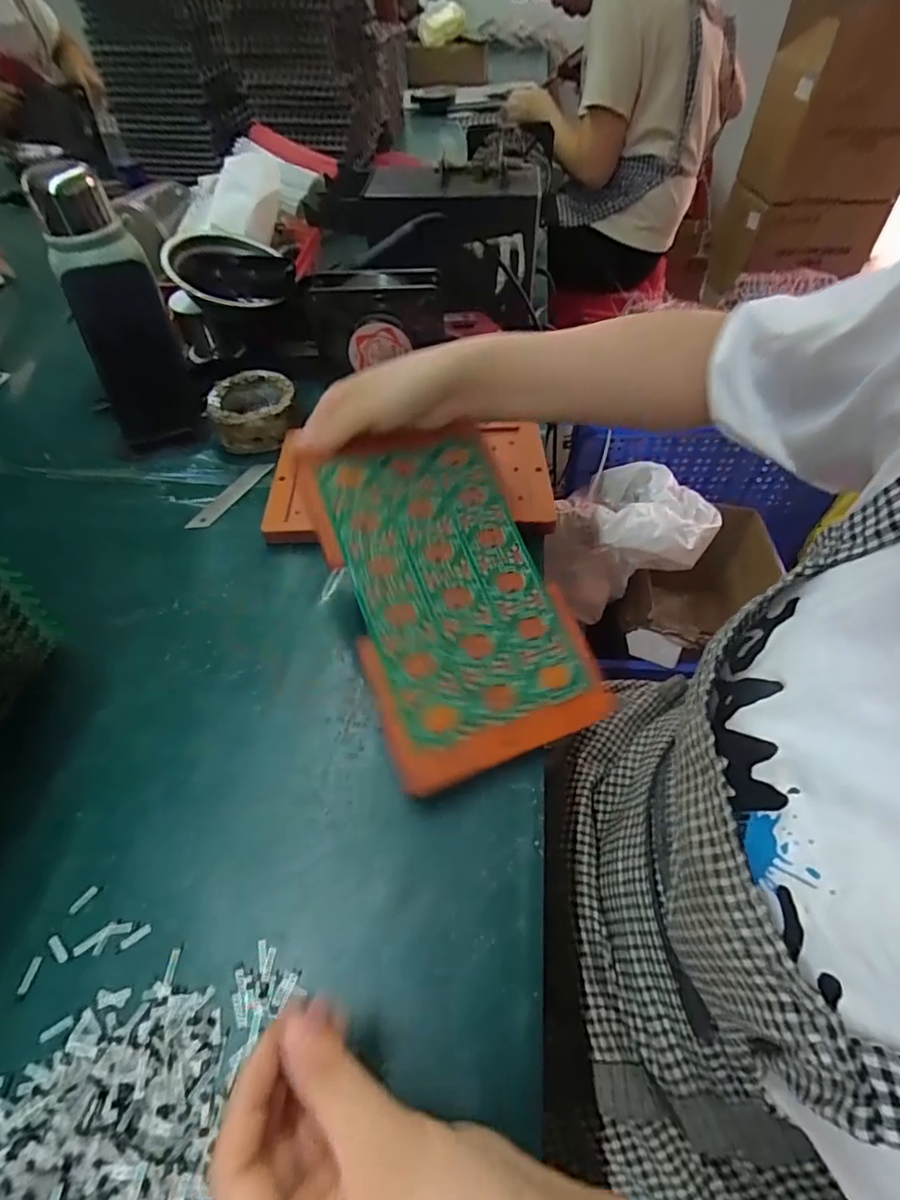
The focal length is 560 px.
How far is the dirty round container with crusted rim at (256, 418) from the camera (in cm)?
54.5
